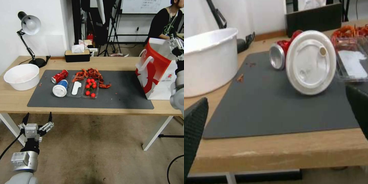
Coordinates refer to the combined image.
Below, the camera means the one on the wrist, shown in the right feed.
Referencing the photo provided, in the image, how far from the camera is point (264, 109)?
0.315m

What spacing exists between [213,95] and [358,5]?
2.827m

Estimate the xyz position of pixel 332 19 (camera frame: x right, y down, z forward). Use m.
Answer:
(0.237, -0.228, 0.712)

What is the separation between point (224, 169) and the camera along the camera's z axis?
9.53 inches

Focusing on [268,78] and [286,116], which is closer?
[286,116]

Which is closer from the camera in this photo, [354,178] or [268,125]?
[268,125]

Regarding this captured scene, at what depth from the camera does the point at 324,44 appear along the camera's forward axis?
303mm

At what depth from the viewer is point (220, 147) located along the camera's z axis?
0.827 ft

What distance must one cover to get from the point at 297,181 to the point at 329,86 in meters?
0.929

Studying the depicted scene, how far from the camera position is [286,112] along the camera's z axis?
0.974ft

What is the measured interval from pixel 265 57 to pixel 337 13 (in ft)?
1.175

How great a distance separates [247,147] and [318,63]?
16.6 cm

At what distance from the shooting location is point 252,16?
2.648 ft

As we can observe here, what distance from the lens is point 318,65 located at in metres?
0.305

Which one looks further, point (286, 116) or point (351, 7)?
point (351, 7)

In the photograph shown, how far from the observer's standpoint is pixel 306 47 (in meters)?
0.302

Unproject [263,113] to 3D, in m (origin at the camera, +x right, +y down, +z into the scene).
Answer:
(-0.023, 0.030, 0.303)
